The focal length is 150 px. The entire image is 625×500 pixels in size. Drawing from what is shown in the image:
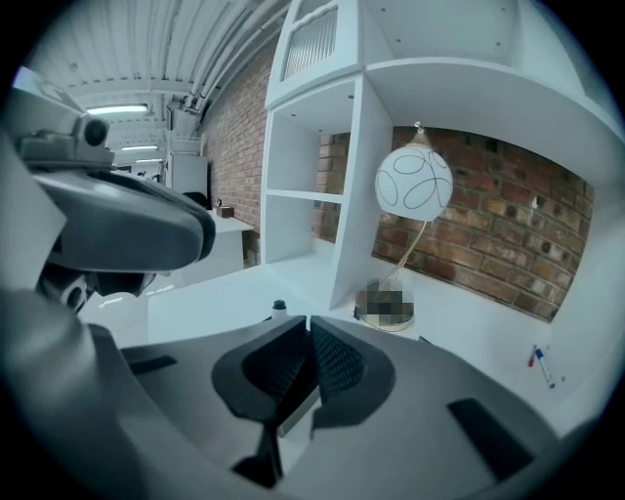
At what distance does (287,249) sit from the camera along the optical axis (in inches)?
21.60

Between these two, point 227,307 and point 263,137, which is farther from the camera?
point 263,137

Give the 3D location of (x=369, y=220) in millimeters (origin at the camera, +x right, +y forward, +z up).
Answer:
(149, 353, 60)

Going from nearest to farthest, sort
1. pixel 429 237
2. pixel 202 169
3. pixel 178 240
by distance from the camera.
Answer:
1. pixel 178 240
2. pixel 429 237
3. pixel 202 169

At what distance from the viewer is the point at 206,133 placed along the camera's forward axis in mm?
1977

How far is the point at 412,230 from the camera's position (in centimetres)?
43.2

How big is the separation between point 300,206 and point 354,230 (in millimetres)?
283

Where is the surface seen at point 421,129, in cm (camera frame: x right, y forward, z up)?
(18.9, 17.6, 19.6)

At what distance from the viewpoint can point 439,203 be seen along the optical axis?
6.70 inches

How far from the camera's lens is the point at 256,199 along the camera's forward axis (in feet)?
3.469

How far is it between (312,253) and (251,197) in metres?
0.793

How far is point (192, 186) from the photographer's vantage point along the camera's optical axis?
168.8 cm

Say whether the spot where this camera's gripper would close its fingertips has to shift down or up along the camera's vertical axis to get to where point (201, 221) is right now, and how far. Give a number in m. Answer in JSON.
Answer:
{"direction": "up", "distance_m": 0.063}

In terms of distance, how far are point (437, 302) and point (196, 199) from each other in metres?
2.597

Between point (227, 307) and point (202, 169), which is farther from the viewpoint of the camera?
point (202, 169)

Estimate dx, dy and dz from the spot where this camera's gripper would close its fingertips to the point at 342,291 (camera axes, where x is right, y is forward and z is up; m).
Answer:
(0.087, 0.248, -0.066)

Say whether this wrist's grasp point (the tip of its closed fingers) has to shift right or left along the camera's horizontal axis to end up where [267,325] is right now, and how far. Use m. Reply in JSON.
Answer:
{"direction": "left", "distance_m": 0.022}

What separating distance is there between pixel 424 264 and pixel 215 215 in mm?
1761

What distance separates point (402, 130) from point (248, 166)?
1.091m

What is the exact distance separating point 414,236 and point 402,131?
360mm

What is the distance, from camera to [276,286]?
0.397 meters

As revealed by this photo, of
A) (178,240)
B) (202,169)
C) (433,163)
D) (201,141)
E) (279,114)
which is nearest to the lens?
(178,240)

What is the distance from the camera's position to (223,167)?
1464 millimetres

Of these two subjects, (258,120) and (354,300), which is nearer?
(354,300)

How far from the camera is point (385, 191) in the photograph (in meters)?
0.212

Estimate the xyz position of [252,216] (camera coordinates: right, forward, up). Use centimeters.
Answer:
(-47.2, 114.2, 22.6)

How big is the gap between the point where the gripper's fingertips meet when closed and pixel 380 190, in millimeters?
220
